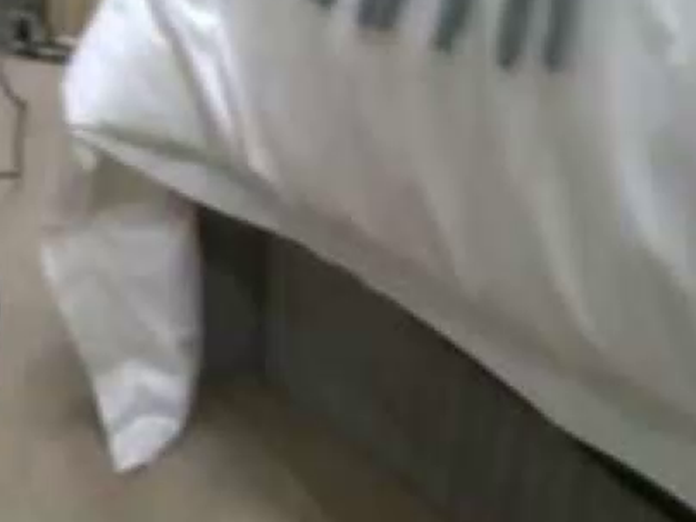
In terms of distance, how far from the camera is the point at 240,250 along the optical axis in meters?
1.016

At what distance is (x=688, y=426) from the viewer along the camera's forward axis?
53.9cm

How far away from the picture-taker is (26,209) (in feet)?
4.460

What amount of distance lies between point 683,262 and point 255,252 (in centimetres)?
59.9

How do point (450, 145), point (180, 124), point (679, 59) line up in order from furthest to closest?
point (180, 124) → point (450, 145) → point (679, 59)

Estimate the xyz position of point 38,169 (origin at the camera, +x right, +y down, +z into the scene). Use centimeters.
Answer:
(-56.3, -12.4, 149.8)

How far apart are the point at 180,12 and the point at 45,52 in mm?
1376

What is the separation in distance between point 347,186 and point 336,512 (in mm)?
305

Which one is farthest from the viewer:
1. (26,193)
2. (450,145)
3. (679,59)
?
(26,193)

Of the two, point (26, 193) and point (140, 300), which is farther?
point (26, 193)

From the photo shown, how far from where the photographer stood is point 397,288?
75.3 cm

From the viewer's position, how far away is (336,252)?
0.818 meters

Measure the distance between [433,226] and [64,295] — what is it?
0.433 meters

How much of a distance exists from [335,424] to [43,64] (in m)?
1.334

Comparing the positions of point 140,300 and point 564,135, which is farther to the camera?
point 140,300

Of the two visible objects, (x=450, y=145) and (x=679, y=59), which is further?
(x=450, y=145)

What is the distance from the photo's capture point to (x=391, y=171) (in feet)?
2.304

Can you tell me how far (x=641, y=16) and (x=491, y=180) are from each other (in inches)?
5.39

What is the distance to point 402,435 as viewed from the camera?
0.950 meters

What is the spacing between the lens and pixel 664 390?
0.540m

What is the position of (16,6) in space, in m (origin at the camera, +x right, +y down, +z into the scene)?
(-0.921, -0.531, 2.284)

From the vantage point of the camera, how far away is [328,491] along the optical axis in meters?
0.942

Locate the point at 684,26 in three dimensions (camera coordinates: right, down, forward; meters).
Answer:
(0.200, -0.104, 0.513)
